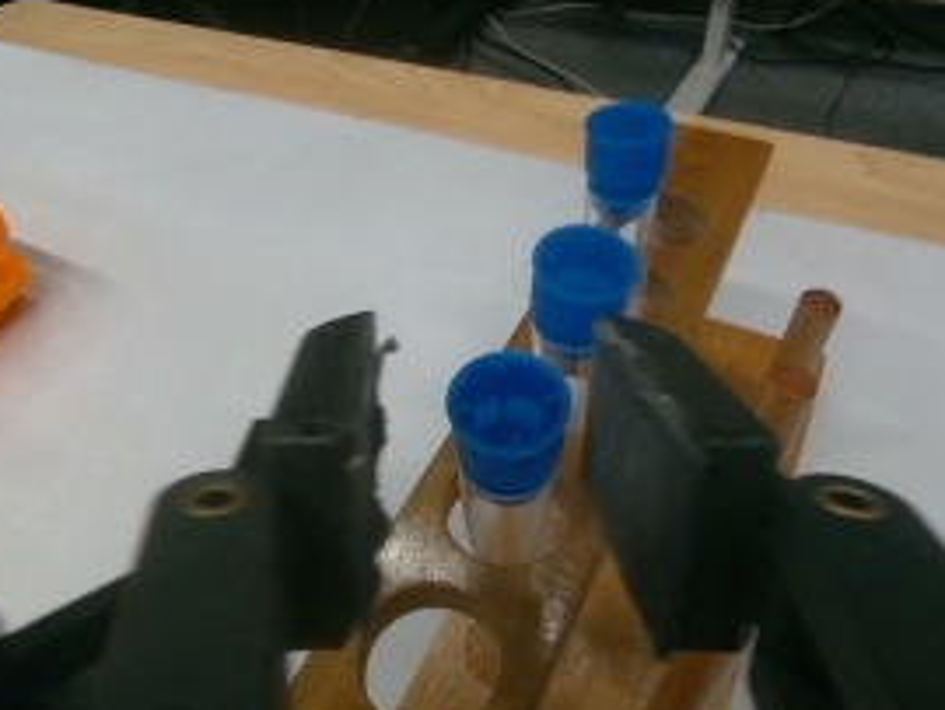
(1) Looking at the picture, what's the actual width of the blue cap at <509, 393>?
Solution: Approximately 1.3 cm.
